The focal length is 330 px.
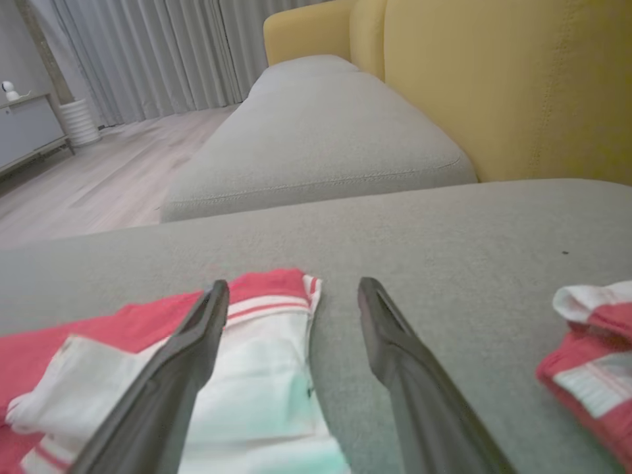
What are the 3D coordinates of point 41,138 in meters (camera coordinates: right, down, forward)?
(-2.021, -0.734, 2.237)

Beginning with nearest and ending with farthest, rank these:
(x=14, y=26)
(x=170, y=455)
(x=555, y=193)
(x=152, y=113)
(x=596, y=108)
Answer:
(x=170, y=455), (x=555, y=193), (x=596, y=108), (x=14, y=26), (x=152, y=113)

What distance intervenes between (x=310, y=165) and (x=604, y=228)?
0.386 meters

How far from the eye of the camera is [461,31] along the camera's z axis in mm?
634

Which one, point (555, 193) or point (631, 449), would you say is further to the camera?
point (555, 193)

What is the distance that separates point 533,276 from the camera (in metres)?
0.227

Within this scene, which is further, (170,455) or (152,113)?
(152,113)

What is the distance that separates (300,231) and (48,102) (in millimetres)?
3065

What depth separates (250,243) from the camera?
301mm

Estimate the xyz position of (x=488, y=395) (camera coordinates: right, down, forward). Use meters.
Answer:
(0.084, 0.077, 0.157)

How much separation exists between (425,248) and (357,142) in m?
0.365

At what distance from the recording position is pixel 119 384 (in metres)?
0.146

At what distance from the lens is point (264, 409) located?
0.452 feet

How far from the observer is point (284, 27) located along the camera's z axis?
2.423 meters

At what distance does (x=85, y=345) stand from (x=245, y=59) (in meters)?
3.602

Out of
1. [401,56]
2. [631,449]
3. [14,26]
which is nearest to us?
[631,449]

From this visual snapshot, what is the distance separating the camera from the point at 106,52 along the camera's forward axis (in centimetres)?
314.4

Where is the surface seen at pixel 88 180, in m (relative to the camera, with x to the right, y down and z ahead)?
(-1.386, -0.348, 1.880)

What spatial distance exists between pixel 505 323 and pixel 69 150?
3511mm

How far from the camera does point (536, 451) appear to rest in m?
0.135

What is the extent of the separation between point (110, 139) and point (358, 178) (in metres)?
3.113

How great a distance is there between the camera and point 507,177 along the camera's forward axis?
1.751 ft

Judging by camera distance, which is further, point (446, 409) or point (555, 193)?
point (555, 193)
